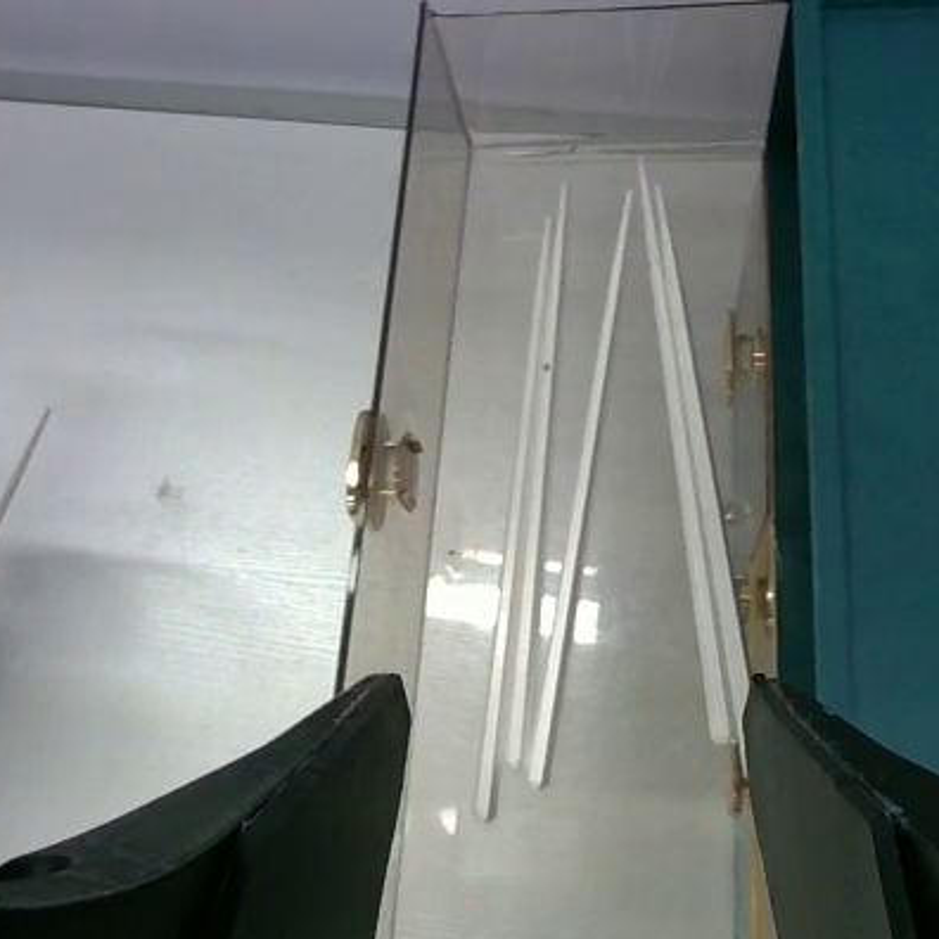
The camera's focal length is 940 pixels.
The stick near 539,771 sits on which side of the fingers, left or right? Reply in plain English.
Left!
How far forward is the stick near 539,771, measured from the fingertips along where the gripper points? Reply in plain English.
14.4 centimeters.
